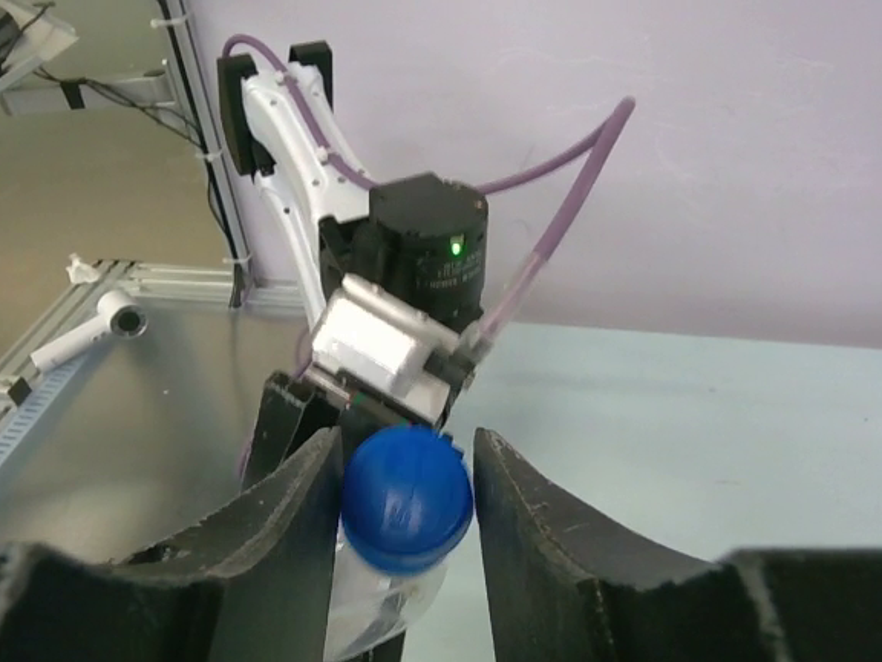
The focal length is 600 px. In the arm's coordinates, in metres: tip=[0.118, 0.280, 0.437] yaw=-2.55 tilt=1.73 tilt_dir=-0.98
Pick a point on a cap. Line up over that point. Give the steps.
Cap: pixel (406, 498)
Spot straight below the gripper: below the image
Error right in the image ≈ 0.000 m
Error up in the image ≈ -0.022 m (measured parallel to the ground, though from here the point appears above the landing spot)
Image right, in the arm's axes = (cos(yaw), sin(yaw)) = (cos(-2.55), sin(-2.55)) = (-0.830, -0.558)
Image up, in the arm's axes = (-sin(yaw), cos(yaw)) = (0.558, -0.830)
Move = error right * image right + error up * image up = 0.000 * (-0.830, -0.558) + (-0.022) * (0.558, -0.830) = (-0.012, 0.018) m
Goal = tip + move = (0.118, 0.280) + (-0.012, 0.018) = (0.106, 0.298) m
Length of the move = sqrt((-0.012)^2 + 0.018^2) = 0.022 m
Lined up before moving (within 0.02 m)? 0.022 >= 0.02, so no
